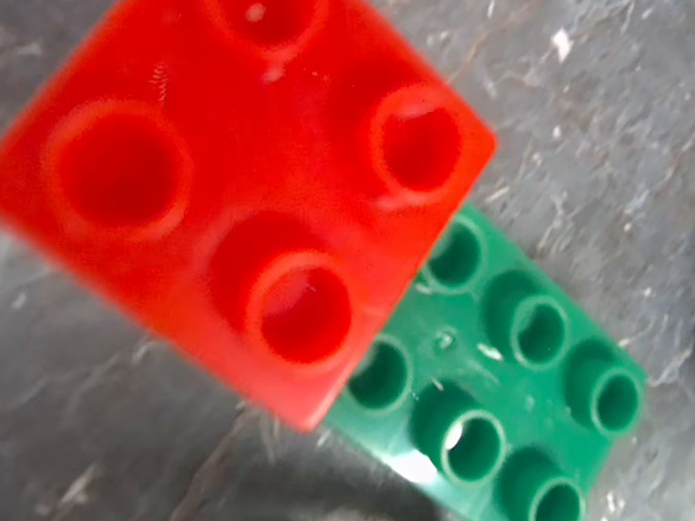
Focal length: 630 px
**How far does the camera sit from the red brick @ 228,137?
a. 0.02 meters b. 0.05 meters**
b

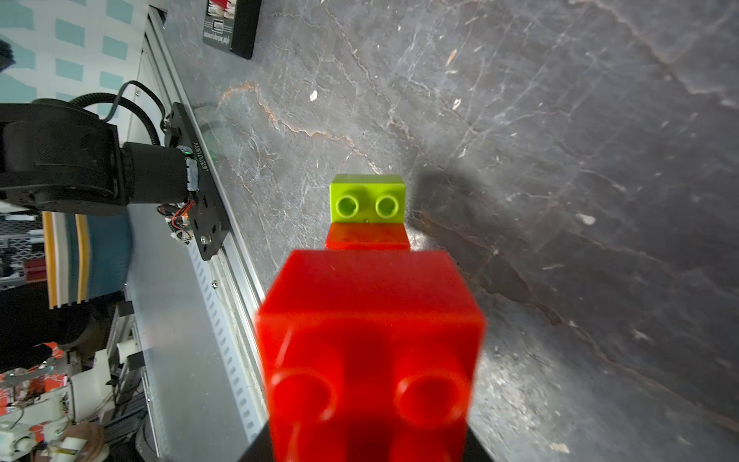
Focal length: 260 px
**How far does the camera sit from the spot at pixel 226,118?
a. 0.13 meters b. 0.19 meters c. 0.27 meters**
c

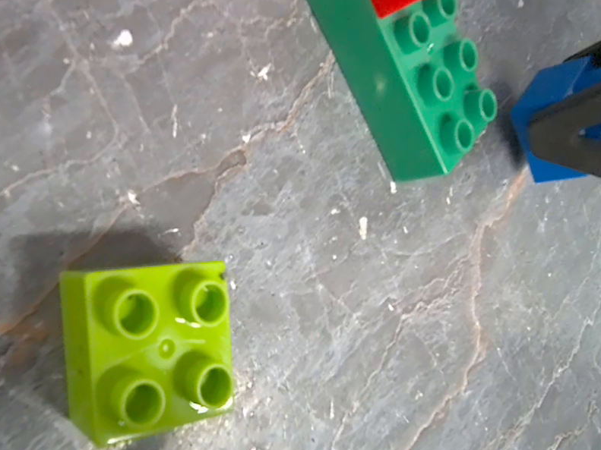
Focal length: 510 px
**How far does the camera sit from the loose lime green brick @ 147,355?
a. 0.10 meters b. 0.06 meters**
a

